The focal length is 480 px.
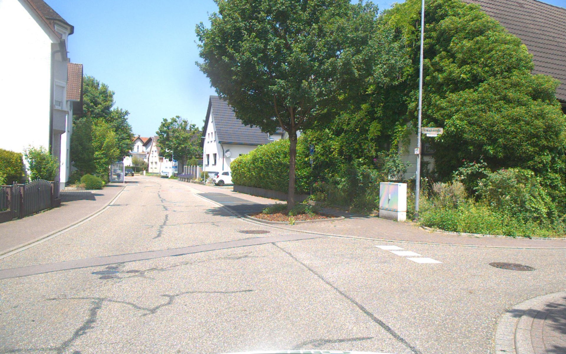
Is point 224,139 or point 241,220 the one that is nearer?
point 241,220

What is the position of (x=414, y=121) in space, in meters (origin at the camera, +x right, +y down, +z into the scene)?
(4.73, -1.85, 17.74)

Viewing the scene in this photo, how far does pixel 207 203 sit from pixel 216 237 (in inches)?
459

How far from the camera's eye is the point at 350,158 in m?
22.4

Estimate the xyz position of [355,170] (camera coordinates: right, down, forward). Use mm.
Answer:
(2722, -135, 18927)

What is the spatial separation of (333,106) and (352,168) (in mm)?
4726

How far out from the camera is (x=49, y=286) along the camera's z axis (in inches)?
250

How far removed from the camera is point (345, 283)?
6632mm

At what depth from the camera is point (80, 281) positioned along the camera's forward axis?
6650 mm

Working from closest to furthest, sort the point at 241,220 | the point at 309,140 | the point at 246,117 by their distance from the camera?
1. the point at 241,220
2. the point at 246,117
3. the point at 309,140

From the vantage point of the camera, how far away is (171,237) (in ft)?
36.6

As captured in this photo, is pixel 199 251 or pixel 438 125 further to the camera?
pixel 438 125

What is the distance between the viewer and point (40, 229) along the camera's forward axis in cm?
1218

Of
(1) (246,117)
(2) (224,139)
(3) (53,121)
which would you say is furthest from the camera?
(2) (224,139)

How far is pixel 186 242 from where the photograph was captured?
10319 mm

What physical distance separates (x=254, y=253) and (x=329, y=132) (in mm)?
13538

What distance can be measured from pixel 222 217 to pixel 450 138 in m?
7.78

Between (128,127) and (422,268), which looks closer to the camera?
(422,268)

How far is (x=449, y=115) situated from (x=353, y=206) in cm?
527

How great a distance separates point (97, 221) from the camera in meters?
14.6

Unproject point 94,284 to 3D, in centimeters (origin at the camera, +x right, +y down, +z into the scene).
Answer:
(-265, 144, 653)

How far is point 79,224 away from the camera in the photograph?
13.7m

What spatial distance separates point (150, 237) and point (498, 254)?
25.0 feet
